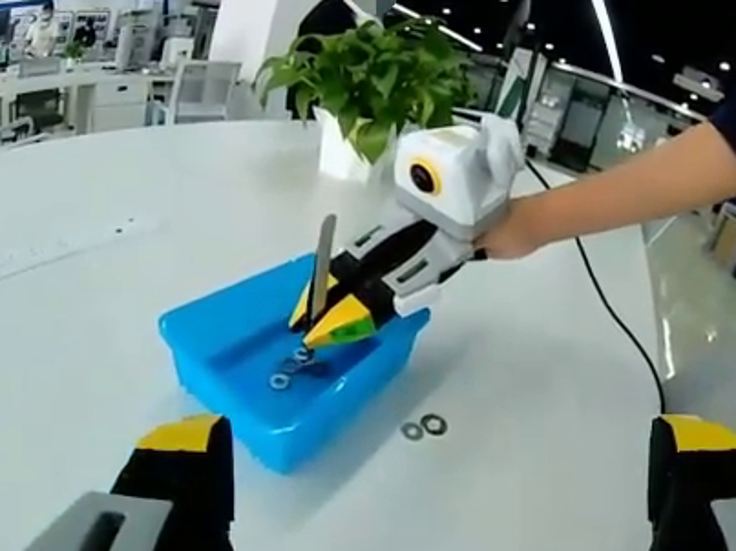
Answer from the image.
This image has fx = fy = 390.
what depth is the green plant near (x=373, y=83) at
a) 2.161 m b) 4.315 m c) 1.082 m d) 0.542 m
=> d) 0.542 m
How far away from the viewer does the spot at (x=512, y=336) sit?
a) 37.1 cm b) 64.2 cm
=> a) 37.1 cm
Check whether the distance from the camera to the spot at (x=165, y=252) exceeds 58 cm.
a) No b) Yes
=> a) No
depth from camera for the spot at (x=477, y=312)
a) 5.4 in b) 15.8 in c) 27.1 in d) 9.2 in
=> b) 15.8 in
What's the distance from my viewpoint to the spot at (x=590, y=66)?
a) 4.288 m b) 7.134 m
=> a) 4.288 m
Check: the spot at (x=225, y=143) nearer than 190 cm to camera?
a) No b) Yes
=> b) Yes
